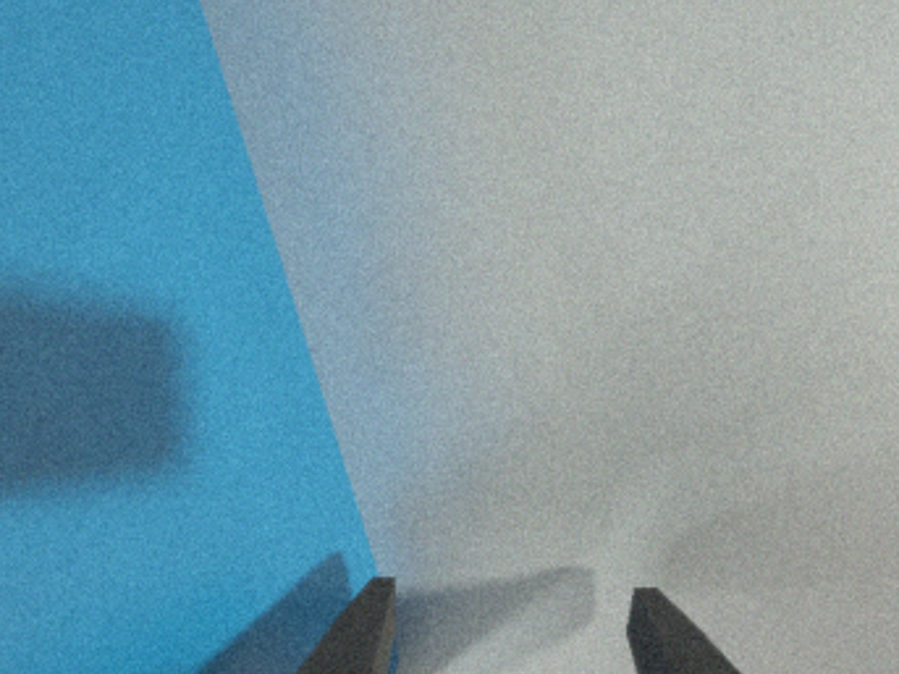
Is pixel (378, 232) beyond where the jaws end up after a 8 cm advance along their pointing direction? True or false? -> False.
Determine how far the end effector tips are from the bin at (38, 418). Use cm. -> 8.2 cm.
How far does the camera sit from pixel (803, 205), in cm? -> 9.3 cm.
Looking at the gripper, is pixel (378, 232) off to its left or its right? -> Left.
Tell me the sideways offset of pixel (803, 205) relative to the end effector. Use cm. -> Right by 4.5 cm.
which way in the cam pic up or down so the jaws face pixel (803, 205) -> Up.
